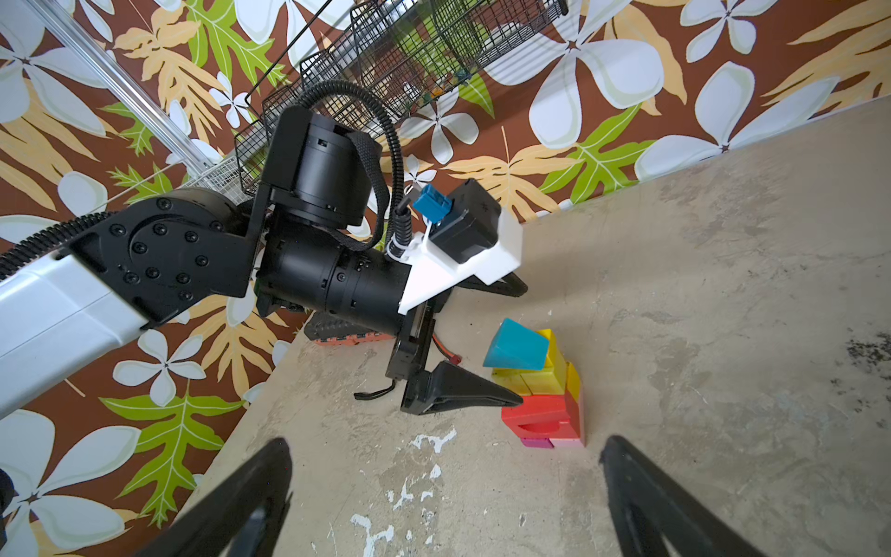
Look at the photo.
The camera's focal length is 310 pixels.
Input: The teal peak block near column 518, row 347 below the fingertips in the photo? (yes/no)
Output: No.
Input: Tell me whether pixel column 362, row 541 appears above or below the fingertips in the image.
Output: Pixel column 362, row 541 appears below the fingertips in the image.
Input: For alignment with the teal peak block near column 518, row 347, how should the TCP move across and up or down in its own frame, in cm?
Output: Move 6.3 cm to the right and 7.8 cm down.
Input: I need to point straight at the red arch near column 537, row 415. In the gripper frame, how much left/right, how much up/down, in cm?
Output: To line the gripper up with the red arch near column 537, row 415 in its own frame, it should move 8.4 cm to the right and 13.8 cm down.
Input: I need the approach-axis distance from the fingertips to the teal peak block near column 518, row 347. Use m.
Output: The teal peak block near column 518, row 347: 0.144 m.
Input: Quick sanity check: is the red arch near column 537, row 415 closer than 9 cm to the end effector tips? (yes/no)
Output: no
